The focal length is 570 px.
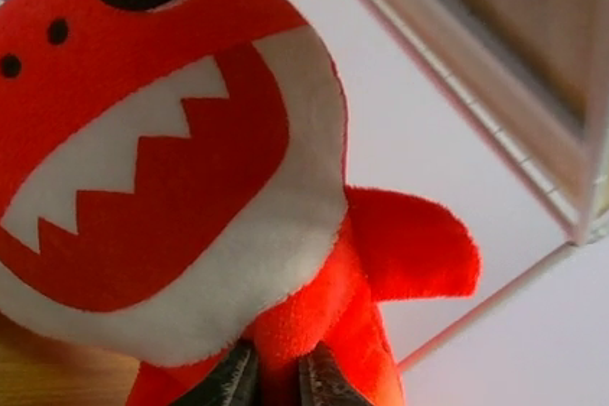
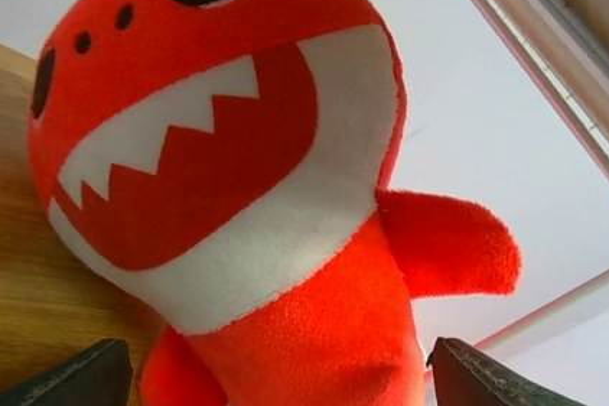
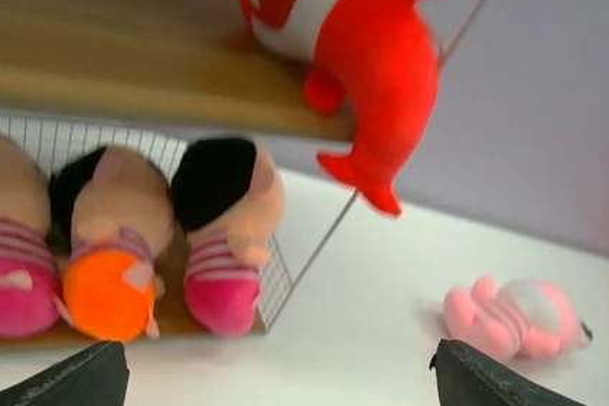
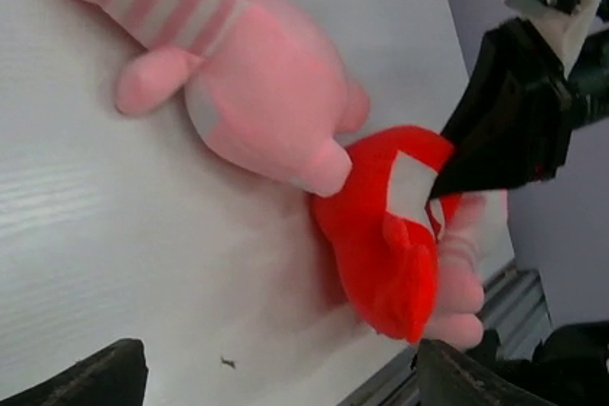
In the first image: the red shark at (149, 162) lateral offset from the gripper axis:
Left: 2.7cm.
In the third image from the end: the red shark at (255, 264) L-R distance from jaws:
Left: 0.6cm.
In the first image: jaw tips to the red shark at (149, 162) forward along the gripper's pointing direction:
1.5cm.
